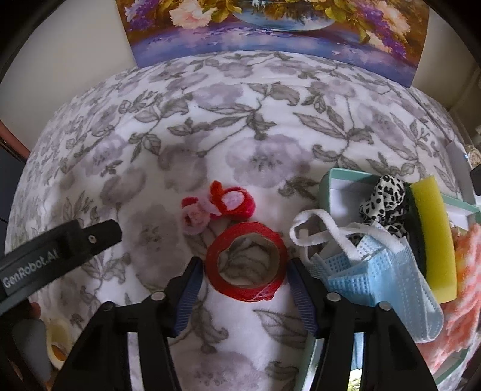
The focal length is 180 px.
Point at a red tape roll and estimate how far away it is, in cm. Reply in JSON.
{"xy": [264, 291], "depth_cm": 11.3}
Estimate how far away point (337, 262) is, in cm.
9.3
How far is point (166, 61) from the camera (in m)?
0.256
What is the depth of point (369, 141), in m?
0.161
